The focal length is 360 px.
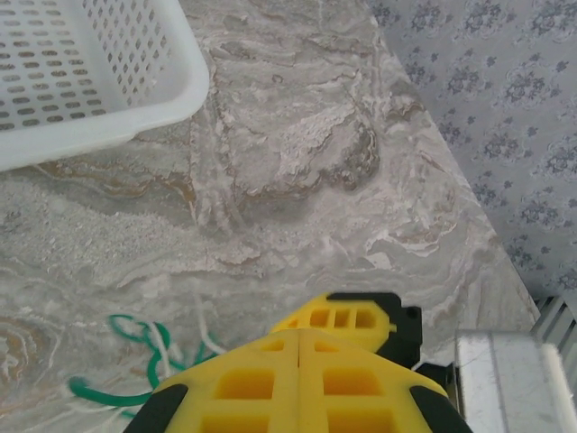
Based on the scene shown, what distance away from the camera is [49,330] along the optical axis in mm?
235

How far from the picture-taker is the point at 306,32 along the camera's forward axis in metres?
0.447

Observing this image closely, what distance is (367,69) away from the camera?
1.586 ft

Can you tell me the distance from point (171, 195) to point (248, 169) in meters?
0.080

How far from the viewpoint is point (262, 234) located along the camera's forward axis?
1.093 feet

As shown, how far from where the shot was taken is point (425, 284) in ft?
1.360

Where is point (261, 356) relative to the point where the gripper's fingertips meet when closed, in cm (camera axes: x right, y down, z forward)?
(-0.8, -0.5, -1.8)

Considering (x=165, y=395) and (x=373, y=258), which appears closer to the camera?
(x=165, y=395)

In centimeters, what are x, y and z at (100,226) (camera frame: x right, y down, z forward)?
(-14.7, 0.8, 26.9)

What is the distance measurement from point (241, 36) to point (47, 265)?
301 mm

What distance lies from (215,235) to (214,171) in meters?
0.061

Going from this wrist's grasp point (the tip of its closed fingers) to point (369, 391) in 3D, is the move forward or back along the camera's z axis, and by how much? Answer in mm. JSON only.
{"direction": "back", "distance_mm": 22}

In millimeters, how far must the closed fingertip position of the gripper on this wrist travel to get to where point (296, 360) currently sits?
21

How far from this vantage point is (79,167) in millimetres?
274

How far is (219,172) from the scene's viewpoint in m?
0.331

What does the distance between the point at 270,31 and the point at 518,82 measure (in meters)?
0.348

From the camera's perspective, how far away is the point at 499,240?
51.3 centimetres

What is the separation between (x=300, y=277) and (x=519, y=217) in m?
0.412

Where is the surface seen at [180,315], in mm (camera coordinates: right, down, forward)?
(-88, 77, 278)

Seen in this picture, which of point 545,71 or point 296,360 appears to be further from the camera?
point 545,71

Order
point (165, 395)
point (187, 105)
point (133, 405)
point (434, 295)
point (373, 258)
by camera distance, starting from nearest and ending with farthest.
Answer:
point (165, 395)
point (187, 105)
point (133, 405)
point (373, 258)
point (434, 295)

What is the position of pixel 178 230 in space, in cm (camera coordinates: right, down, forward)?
(-9.6, 1.1, 29.7)

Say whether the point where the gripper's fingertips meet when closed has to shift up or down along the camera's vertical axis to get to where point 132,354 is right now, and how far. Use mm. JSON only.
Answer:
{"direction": "down", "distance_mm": 64}

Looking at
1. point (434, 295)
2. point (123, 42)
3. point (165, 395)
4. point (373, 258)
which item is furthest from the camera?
point (434, 295)

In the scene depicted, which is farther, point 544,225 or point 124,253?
point 544,225

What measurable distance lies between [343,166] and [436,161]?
171 millimetres

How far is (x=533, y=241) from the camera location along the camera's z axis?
1.801 ft
